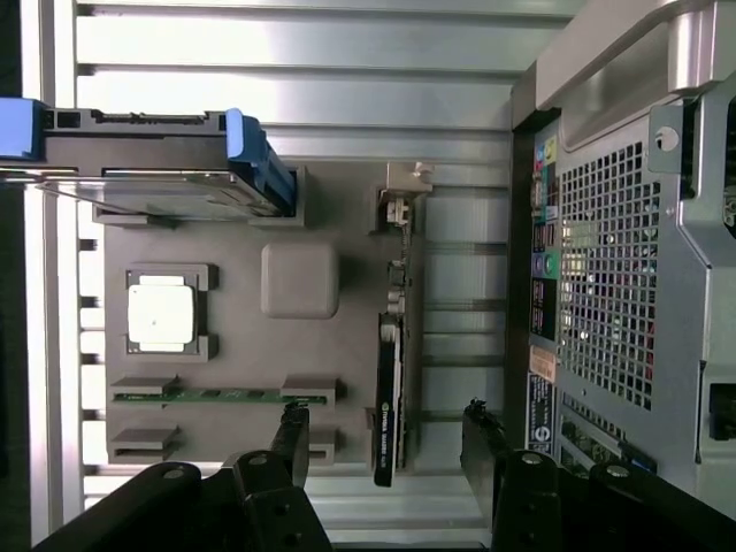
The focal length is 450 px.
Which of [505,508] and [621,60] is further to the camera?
[621,60]

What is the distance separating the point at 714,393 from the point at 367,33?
0.945 feet

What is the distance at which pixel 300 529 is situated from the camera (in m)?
0.076

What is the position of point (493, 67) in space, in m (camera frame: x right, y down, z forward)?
(0.088, -0.149, 0.313)

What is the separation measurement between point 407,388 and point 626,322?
15.6 centimetres

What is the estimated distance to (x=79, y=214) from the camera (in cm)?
31.2

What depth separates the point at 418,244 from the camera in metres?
0.315

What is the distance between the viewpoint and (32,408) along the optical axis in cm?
31.6

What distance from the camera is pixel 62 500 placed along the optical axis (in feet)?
1.053

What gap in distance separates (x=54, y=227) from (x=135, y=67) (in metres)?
0.124

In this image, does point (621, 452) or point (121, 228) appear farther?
point (121, 228)

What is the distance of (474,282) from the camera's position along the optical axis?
1.049 feet

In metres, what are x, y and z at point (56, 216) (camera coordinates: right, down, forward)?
(-0.215, -0.045, 0.311)

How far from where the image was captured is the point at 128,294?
30.4 cm

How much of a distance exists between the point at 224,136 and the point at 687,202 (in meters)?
0.169

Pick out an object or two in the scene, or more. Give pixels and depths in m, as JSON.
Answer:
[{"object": "tray", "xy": [344, 230], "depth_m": 0.310}, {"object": "gpu", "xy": [393, 368], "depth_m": 0.238}]

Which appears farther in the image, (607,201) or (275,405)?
(275,405)

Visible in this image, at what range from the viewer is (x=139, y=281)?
29.5 cm
